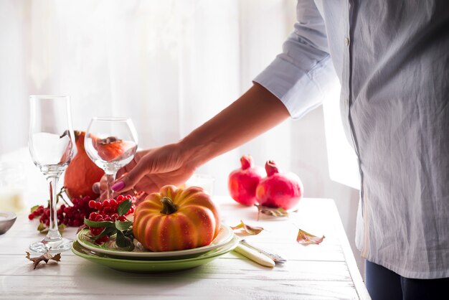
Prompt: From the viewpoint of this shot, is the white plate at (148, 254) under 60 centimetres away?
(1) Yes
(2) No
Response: 2

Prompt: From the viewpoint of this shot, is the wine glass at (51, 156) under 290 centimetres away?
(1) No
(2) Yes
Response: 2

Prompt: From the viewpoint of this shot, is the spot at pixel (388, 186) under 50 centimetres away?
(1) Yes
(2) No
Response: 2

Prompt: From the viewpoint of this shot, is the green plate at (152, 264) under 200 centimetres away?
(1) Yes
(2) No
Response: 1

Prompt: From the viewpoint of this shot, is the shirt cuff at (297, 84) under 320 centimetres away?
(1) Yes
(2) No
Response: 1

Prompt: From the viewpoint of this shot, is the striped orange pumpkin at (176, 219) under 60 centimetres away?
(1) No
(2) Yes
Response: 1

